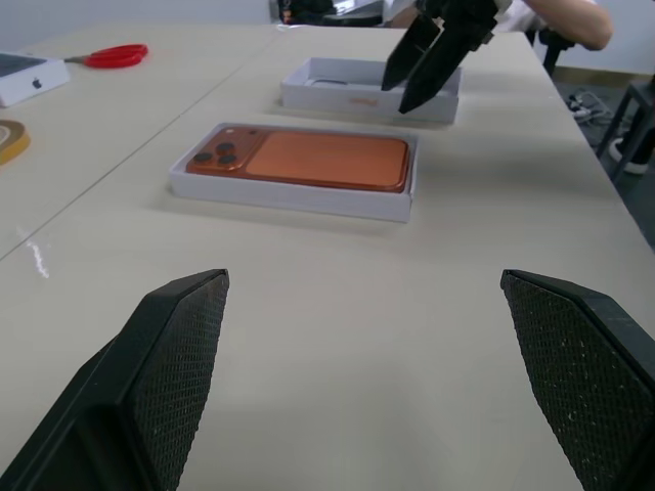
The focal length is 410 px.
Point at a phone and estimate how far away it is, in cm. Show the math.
Pixel: (321, 159)
Endpoints: (201, 148), (408, 166)
Size in the image = √((408 − 201)² + (166 − 148)²) = 208 px
True size ≈ 15.5 cm
Distance = focal length × true size / size in the image = 410 × 15.5 / 208 = 30.6 cm
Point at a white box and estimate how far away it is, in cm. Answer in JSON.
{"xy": [392, 207], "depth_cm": 25.9}
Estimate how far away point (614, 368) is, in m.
0.062
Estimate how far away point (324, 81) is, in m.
0.476
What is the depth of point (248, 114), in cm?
40.6
